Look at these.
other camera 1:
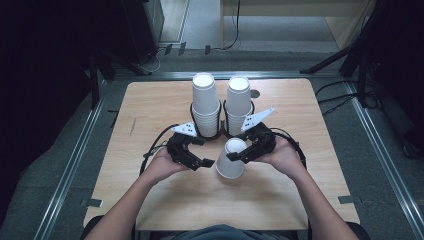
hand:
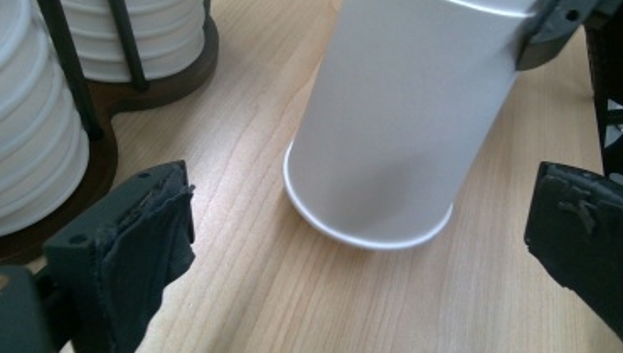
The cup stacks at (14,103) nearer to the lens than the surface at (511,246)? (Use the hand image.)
Yes
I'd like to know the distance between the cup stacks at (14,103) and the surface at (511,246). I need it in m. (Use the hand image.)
0.249
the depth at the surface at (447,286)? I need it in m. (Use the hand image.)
0.197
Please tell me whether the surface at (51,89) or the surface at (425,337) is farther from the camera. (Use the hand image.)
surface at (425,337)
